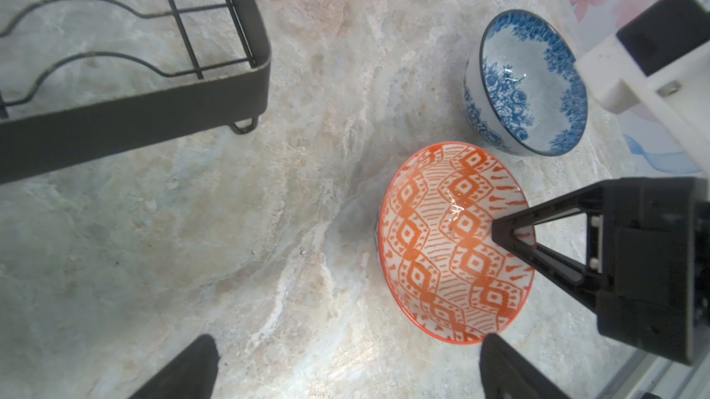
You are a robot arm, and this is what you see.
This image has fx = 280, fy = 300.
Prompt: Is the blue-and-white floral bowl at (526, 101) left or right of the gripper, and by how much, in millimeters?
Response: 178 millimeters to the right, roughly.

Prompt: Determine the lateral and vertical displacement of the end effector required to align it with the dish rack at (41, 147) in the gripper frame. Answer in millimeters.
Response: Move 130 millimeters to the left and 51 millimeters up.

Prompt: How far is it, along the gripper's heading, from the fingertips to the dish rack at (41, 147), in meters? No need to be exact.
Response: 0.05 meters in the pointing direction.

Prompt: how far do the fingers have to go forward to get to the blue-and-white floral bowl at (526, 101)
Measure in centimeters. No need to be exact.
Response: 22 centimeters from the fingertips.

